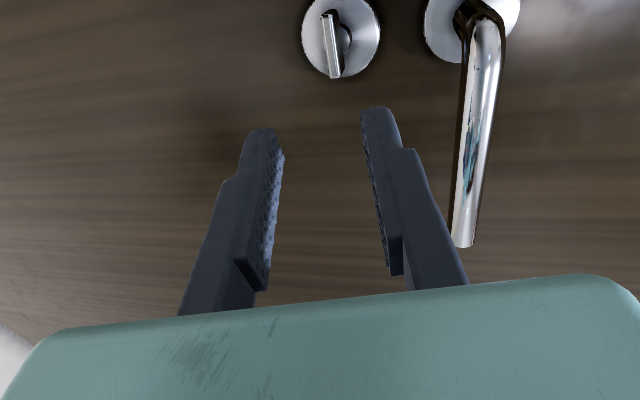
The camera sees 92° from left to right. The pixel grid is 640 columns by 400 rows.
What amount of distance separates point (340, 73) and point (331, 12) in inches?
1.28

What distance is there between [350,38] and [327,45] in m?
0.02

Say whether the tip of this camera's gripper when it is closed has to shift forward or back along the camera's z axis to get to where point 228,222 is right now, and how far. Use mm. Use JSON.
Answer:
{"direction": "back", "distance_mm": 48}

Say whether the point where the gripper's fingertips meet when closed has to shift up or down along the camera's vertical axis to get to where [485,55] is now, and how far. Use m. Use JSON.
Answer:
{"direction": "up", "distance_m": 0.030}

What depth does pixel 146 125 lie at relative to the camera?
29.3cm

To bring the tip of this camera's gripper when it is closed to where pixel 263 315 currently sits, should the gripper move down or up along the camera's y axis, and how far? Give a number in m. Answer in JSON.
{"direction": "down", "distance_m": 0.051}

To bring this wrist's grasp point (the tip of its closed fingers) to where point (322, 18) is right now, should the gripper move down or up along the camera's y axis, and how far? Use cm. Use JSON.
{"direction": "up", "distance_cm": 6.5}

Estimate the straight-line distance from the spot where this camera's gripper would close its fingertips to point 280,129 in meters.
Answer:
0.14

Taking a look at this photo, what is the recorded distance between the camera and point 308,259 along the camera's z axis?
0.36 meters

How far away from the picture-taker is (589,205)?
246 millimetres

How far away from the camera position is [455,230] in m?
0.21

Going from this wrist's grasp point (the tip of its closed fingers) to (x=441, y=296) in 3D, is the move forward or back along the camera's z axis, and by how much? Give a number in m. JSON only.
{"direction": "back", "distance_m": 0.089}

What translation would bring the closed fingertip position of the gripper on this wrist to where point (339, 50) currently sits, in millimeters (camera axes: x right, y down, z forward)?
(12, -54, 55)

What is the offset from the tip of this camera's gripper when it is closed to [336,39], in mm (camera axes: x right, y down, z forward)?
(10, -57, 48)

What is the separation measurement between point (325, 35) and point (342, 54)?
0.02 m

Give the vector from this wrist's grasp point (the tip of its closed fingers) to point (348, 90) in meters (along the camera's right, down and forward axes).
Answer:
(0.021, -0.047, 0.101)

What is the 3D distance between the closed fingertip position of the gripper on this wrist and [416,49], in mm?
117

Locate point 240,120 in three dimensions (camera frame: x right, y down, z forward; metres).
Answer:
(-0.068, -0.068, 0.267)

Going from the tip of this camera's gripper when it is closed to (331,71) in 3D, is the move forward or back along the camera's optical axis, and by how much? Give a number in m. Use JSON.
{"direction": "forward", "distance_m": 0.058}

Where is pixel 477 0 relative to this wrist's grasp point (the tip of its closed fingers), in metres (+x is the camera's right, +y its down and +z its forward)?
(0.086, -0.074, 0.039)
